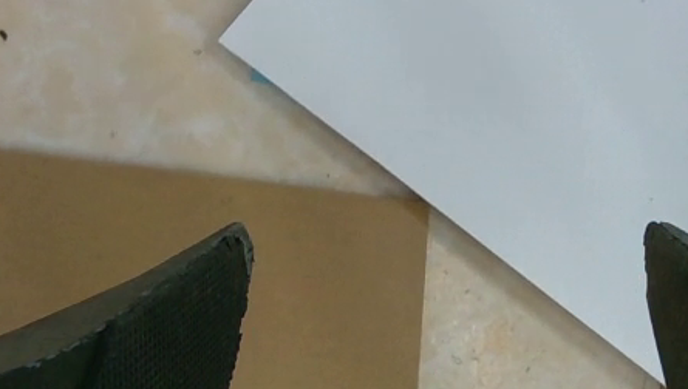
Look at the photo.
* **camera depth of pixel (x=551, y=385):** 40.0 cm
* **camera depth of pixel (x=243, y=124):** 38.2 cm
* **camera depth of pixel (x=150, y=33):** 37.8 cm
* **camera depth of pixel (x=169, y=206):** 36.6 cm
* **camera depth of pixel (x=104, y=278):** 35.4 cm
